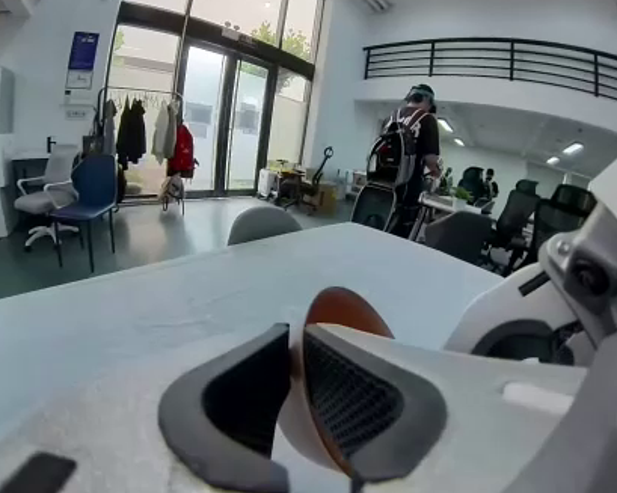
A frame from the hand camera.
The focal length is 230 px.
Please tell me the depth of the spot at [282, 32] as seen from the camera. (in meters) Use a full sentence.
The spot at [282, 32] is at a depth of 3.01 m.

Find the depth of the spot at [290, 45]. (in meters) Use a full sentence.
As far as I can tell, the spot at [290, 45] is 3.23 m from the camera.

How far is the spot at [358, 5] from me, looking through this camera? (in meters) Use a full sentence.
The z-distance from the camera to the spot at [358, 5] is 3.34 m.

